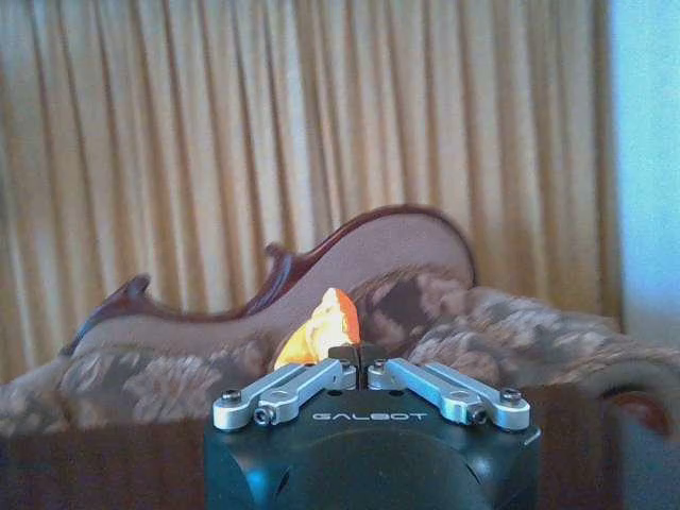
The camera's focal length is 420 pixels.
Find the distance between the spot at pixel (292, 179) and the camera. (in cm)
215.0 cm.
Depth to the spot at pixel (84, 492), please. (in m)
0.381 m.
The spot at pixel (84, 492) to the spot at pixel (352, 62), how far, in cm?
220.7 cm.
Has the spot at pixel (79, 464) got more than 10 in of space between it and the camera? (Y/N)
Y.
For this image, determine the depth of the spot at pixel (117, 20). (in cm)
209.9 cm.
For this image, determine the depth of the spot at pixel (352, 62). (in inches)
85.5 in.
